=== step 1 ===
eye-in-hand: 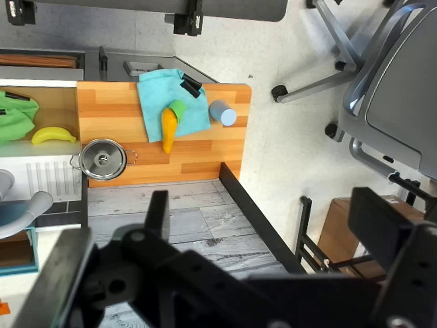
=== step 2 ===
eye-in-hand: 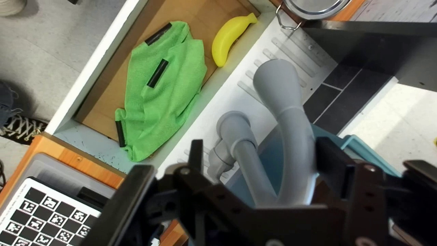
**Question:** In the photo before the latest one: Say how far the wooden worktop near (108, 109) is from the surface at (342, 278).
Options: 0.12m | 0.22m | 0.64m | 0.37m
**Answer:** 0.64m

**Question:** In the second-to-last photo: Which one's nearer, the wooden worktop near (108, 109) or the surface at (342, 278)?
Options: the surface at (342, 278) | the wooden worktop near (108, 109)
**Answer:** the surface at (342, 278)

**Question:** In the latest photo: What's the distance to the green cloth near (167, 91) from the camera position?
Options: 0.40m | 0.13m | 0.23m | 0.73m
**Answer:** 0.40m

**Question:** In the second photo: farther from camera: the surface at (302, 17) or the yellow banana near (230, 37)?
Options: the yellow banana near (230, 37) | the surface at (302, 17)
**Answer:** the yellow banana near (230, 37)

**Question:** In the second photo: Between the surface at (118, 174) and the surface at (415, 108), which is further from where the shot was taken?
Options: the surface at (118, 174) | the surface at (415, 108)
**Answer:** the surface at (415, 108)

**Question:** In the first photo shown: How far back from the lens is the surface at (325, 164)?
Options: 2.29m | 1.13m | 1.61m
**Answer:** 1.61m

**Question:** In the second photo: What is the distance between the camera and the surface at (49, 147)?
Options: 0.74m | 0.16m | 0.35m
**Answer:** 0.35m

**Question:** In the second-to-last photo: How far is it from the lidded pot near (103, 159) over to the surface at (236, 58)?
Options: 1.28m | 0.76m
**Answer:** 0.76m

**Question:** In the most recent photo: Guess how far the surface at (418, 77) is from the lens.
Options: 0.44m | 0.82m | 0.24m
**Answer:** 0.24m

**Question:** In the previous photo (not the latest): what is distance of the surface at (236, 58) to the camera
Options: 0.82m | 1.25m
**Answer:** 1.25m

